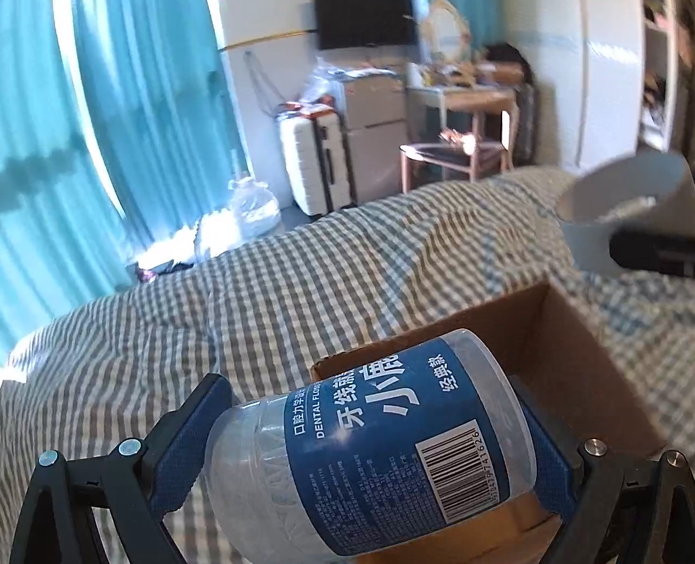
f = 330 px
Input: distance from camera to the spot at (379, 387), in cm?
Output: 8.7 cm.
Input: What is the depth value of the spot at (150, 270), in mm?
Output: 1737 mm.
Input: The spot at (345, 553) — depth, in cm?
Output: 7.2 cm.
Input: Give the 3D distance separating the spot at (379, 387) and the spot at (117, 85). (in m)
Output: 2.256 m.
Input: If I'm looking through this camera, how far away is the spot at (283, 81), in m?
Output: 1.773 m.
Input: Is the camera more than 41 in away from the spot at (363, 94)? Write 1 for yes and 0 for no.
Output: 1
